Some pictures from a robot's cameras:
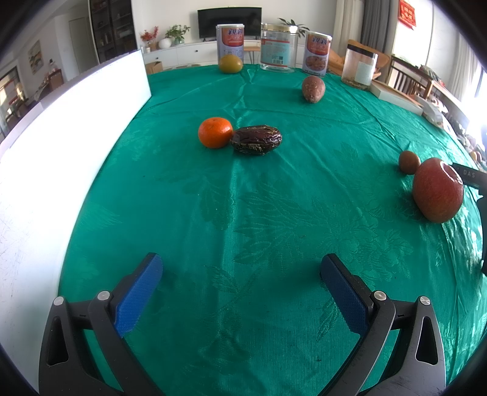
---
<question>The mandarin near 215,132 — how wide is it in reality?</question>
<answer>1.2 inches</answer>
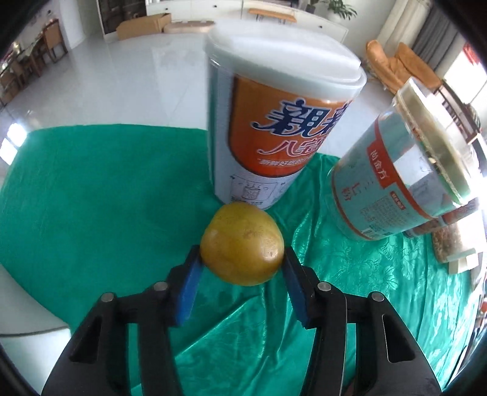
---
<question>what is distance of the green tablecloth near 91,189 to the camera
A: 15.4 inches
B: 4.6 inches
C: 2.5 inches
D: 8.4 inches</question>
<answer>B</answer>
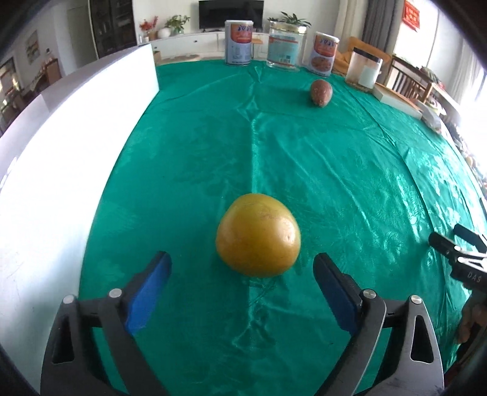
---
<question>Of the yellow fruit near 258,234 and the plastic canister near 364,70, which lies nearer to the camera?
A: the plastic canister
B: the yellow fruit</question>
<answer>B</answer>
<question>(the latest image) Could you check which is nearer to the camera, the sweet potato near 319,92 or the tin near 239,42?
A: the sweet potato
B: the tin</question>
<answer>A</answer>
